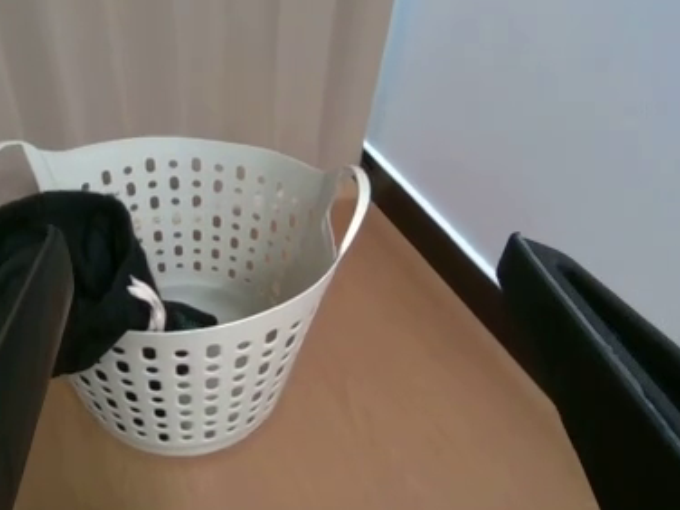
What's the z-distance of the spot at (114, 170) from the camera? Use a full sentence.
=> The depth of the spot at (114, 170) is 82.7 cm.
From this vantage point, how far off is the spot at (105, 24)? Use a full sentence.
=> From the lens, the spot at (105, 24) is about 85.4 cm away.
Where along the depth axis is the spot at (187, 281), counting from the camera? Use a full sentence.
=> The spot at (187, 281) is at a depth of 100.0 cm.
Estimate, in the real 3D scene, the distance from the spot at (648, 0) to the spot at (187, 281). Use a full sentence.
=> The direct distance between the spot at (648, 0) and the spot at (187, 281) works out to 74.5 cm.
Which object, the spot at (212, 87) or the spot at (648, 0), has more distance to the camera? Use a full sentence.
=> Looking at the spot at (212, 87) and the spot at (648, 0), the one further back is the spot at (212, 87).
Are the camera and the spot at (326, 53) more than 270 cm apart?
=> Nope.
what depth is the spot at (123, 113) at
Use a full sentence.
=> The distance between the camera and the spot at (123, 113) comes out to 97.4 cm.
